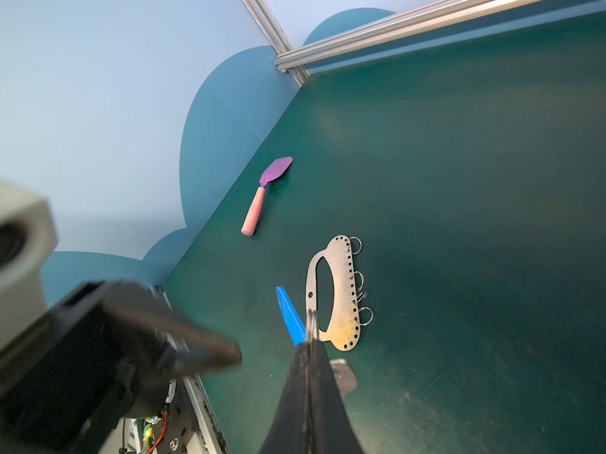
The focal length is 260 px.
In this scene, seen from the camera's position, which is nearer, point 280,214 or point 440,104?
point 440,104

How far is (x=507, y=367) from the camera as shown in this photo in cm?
22.8

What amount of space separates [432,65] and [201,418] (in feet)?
2.22

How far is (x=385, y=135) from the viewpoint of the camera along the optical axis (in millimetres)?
448

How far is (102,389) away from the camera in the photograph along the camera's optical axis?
141mm

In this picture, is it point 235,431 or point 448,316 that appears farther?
point 235,431

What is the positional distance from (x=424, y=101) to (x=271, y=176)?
0.33m

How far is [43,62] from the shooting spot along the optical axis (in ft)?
1.51

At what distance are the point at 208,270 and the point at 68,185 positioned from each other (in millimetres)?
332

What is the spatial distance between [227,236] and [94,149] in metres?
0.33

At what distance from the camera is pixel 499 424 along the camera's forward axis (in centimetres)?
21.7

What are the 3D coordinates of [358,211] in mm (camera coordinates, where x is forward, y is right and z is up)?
(403, 89, 25)

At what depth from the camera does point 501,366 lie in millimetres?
231

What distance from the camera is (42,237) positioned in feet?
0.33

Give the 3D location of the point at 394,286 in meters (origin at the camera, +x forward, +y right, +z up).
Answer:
(0.317, 0.113, -0.066)

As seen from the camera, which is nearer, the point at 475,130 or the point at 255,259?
the point at 475,130

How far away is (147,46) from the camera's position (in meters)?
0.55

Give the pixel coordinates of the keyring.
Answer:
(340, 290)
